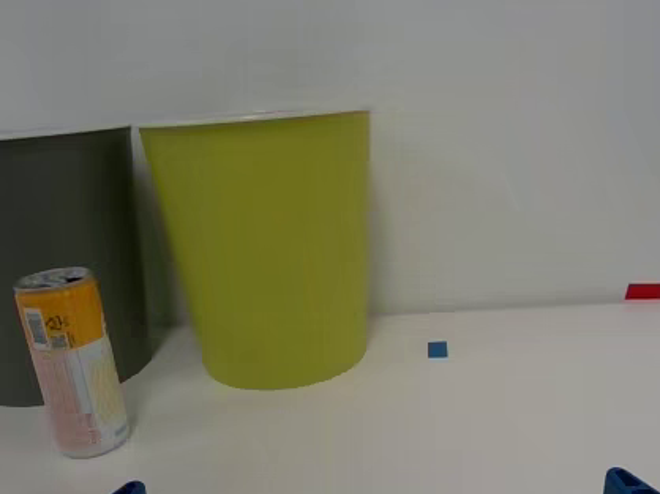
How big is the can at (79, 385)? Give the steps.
Physical size ≈ 13.9 cm
Edges: (51, 271), (97, 454)
Apparent size = √((97 - 51)² + (454 - 271)²) = 189 px
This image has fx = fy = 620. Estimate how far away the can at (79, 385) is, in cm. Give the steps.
Depth = focal length × physical size / apparent size = 620 × 13.9 / 189 = 45.6 cm
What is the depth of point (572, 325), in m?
0.649
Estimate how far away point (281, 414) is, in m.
0.509
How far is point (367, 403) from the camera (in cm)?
51.8
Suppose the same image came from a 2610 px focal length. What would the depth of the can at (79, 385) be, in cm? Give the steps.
Depth = focal length × physical size / apparent size = 2610 × 13.9 / 189 = 192.0 cm
